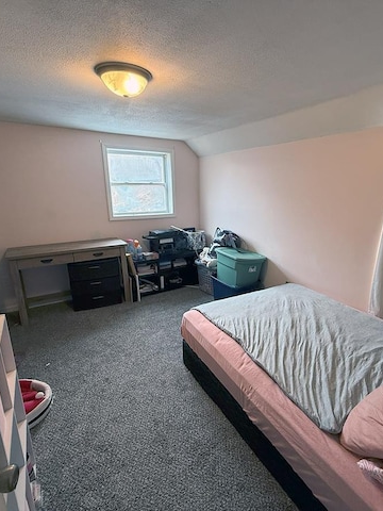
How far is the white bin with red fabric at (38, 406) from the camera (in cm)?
187.1
